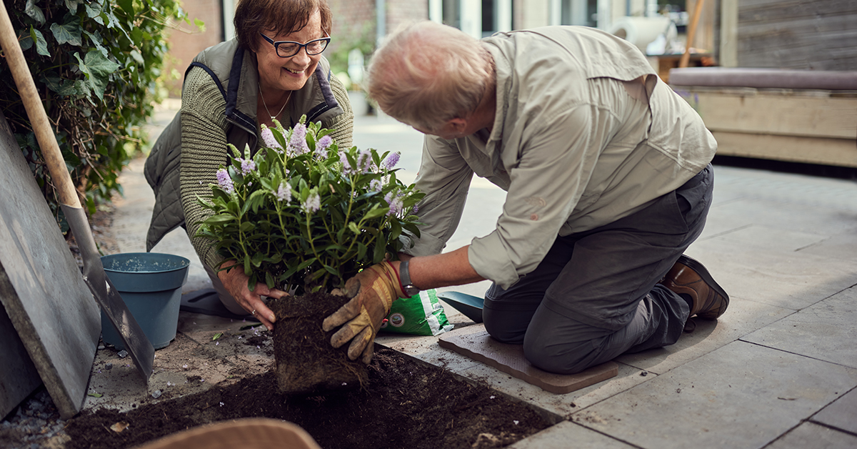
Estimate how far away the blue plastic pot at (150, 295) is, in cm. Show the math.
Endpoints: (155, 252), (155, 349)
Real span ≈ 31.1 cm
Span in the image = 349 - 252 = 97 px
Focal length ≈ 660 px
Distance from the camera = focal length · real span / span in the image = 660 · 31.1 / 97 = 211.6 cm
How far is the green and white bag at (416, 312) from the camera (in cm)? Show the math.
Endpoints: (379, 330), (444, 309)
Real span ≈ 23.5 cm
Span in the image = √((444 - 379)² + (330 - 309)²) = 68 px
Distance from the camera = focal length · real span / span in the image = 660 · 23.5 / 68 = 228.1 cm
